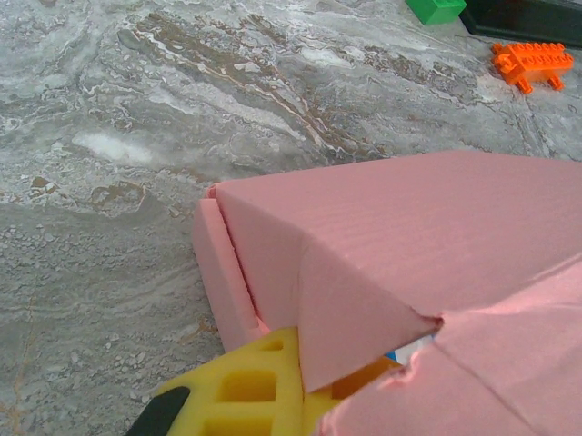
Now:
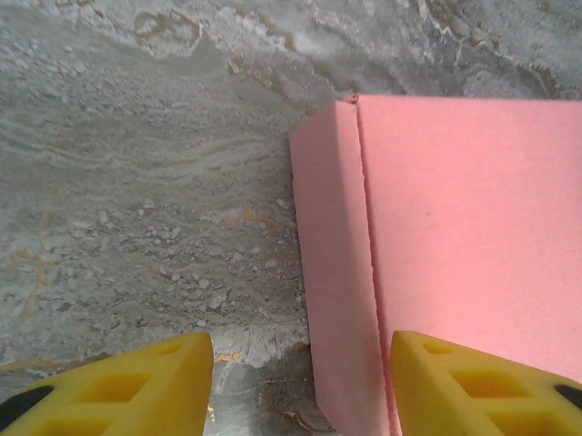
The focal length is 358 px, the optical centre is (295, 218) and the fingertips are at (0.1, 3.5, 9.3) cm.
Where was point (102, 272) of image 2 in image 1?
[76, 410]
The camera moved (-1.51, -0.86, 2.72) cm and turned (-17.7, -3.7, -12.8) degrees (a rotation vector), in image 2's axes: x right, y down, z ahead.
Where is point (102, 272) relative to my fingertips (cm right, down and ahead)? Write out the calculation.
Same point in image 1: (76, 410)
Lens distortion: small
Corrected for the turn = (76, 410) rotated by (17.7, 3.7, 12.8) degrees = (102, 238)
Disparity in y = 238 - 272 = -34 px
Pixels from centre = 238 - 218 = 20 px
Depth = (focal length · move down - pixels from centre · move ahead) / disparity = (358 · (-0.86) - 20 · 2.72) / (-34) = (-307.88 - 54.4) / (-34) = -362.28 / (-34) = 10.7 cm
Right of the camera = (x - centre x) · depth / focal length = (102 - 295) · 10.7 / 358 = -5.8 cm
Down from the camera = (y - centre y) · depth / focal length = (272 - 218) · 10.7 / 358 = 1.6 cm
From the fingertips = (right, down, depth) - fingertips = (-5.8, 1.6, 10.7) - (0.1, 3.5, 9.3) = (-5.9, -1.9, 1.4) cm
Between the fingers? no
